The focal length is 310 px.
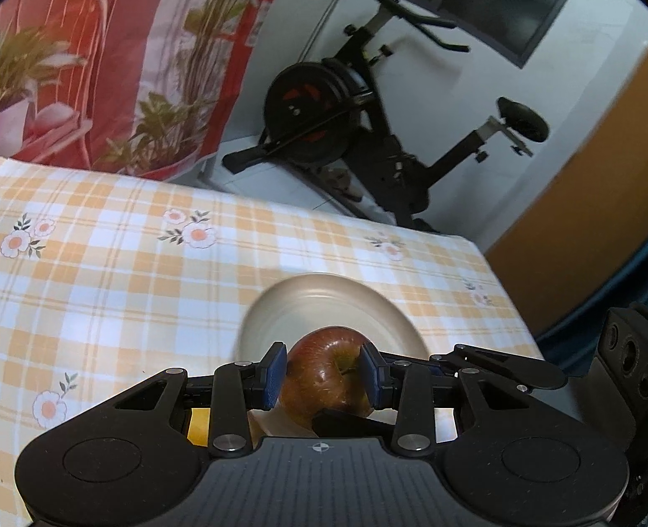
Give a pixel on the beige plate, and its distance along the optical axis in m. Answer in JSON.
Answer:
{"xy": [327, 302], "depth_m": 0.320}

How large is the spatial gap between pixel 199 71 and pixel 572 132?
1.386 meters

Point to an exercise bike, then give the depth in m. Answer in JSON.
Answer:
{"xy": [369, 131], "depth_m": 1.147}

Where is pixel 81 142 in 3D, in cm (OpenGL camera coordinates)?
(-46.2, 23.9, -43.3)

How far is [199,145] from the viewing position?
0.837 meters

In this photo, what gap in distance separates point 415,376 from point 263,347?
0.183 m

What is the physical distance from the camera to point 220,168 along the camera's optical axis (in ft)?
4.085

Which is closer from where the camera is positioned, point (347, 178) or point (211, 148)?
point (211, 148)

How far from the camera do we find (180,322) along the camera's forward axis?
0.246 meters

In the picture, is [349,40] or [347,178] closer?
[349,40]

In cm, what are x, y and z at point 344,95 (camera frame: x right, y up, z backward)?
(8.1, 64.8, -108.6)

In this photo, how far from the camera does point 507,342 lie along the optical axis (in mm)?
431

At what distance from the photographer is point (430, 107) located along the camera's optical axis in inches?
47.83

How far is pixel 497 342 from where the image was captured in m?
0.419

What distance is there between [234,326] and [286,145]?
1.224m

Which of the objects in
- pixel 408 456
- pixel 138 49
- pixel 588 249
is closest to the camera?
pixel 408 456

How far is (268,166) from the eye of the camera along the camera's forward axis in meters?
1.401

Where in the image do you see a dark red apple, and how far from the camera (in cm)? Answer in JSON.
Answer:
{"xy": [327, 376], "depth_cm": 14.6}

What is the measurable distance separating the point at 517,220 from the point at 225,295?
0.795m

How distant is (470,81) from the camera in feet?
3.500

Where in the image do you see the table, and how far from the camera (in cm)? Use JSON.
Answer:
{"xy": [118, 260], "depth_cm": 25.4}
